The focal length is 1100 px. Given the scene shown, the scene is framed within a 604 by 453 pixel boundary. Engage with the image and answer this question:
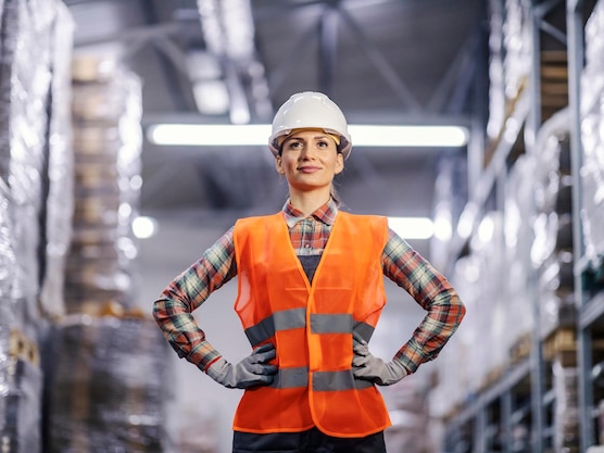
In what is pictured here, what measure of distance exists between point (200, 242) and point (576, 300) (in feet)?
50.5

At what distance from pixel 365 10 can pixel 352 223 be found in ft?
35.4

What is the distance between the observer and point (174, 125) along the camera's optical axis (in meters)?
14.5

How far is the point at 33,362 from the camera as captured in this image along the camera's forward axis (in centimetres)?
637

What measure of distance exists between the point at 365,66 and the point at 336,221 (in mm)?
12253

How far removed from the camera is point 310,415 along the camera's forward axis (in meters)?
3.04

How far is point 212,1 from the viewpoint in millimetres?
12025

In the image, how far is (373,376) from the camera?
3060 millimetres

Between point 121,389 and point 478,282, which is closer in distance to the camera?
point 121,389

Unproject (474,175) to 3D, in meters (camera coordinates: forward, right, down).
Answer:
(14.14, 2.21, -0.66)

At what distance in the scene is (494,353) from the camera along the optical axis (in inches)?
420

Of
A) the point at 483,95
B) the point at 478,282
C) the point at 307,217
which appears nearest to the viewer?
the point at 307,217

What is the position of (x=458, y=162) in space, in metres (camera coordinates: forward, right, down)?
(16.31, 2.32, -0.95)

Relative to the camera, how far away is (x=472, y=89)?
598 inches

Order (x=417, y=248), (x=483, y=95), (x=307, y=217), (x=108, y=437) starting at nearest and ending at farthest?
(x=307, y=217), (x=108, y=437), (x=483, y=95), (x=417, y=248)

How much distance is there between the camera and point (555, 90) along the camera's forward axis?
29.4 ft

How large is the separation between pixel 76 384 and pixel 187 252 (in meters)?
15.6

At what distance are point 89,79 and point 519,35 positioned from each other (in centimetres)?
384

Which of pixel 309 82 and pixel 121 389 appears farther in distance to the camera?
pixel 309 82

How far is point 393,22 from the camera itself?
1403cm

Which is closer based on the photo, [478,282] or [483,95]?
[478,282]

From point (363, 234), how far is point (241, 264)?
37cm

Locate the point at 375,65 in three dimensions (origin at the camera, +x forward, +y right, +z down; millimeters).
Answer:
(14647, 974, -2136)
